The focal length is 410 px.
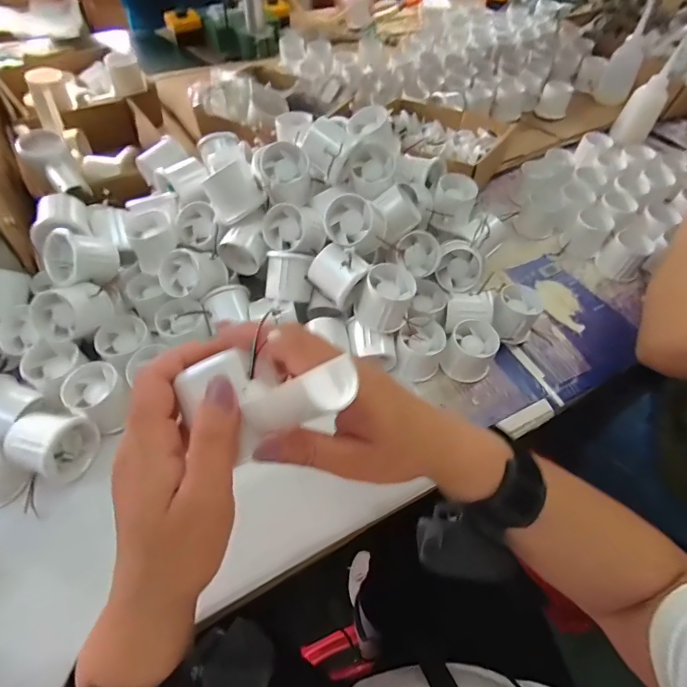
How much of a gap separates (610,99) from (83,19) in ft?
7.127

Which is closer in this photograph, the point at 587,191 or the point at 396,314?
the point at 396,314

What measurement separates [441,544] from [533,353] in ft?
1.054

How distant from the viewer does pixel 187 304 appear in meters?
0.461

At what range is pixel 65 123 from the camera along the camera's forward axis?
2.157 ft

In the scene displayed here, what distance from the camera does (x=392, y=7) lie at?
3.767 feet

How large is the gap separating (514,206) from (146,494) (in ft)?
2.172

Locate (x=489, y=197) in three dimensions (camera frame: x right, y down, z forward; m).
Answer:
(0.245, -0.245, 0.688)

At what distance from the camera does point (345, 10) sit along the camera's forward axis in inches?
36.64

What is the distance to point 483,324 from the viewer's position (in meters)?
0.458

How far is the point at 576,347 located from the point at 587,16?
110.5 centimetres

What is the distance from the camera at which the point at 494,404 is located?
45.5cm

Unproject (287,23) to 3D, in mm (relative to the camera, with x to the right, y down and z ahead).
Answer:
(-143, -815, 1041)

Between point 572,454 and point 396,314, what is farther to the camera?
point 572,454

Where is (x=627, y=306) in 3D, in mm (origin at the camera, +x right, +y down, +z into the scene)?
(385, -50, 554)

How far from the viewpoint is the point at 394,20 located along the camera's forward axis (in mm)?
1169

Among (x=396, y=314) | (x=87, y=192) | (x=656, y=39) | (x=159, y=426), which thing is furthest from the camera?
(x=656, y=39)

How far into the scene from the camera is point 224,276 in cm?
46.5

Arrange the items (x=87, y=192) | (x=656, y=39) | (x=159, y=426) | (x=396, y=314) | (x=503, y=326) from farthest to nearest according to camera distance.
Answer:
(x=656, y=39) → (x=87, y=192) → (x=503, y=326) → (x=396, y=314) → (x=159, y=426)

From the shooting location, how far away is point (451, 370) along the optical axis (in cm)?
47.2

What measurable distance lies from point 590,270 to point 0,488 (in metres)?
0.743

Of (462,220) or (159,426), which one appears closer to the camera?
(159,426)

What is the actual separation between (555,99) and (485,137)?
0.282m
